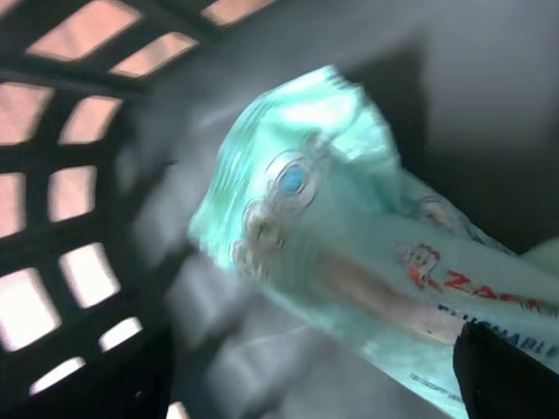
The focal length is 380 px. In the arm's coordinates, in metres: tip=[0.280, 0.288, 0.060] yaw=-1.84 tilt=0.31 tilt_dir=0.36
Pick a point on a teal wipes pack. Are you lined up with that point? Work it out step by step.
Teal wipes pack: at (325, 225)
Where the gripper would land: (319, 316)
Offset right in the picture ≈ 0.001 m
Offset up in the picture ≈ 0.026 m
Picture right, in the arm's axes = (cos(yaw), sin(yaw)) = (cos(-1.84), sin(-1.84)) = (-0.266, -0.964)
Picture up, in the arm's axes = (-sin(yaw), cos(yaw)) = (0.964, -0.266)
Move = offset right · picture right + offset up · picture up = 0.001 · (-0.266, -0.964) + 0.026 · (0.964, -0.266) = (0.025, -0.008) m
Target = tip + move = (0.280, 0.288) + (0.025, -0.008) = (0.305, 0.280) m
Length of the move = √(0.025² + (-0.008)²) = 0.026 m
Lined up (within 0.02 m)? 0.026 ≥ 0.02, so no
